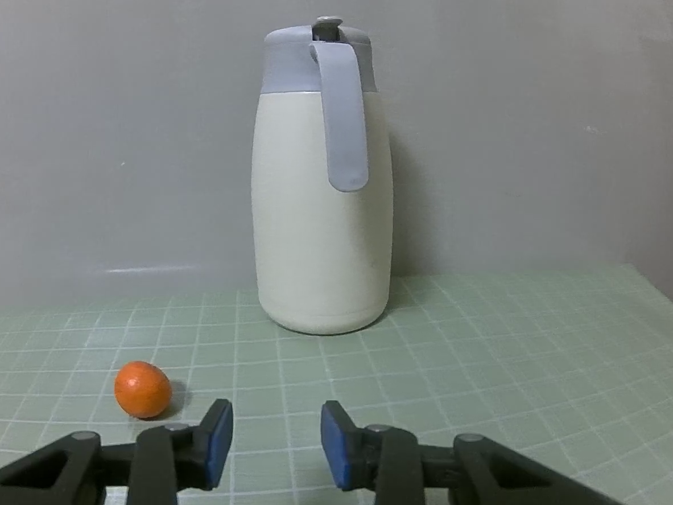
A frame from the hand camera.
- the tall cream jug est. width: 12.0 centimeters
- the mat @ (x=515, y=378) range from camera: 29.9 centimeters
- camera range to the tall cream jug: 32.0 centimeters
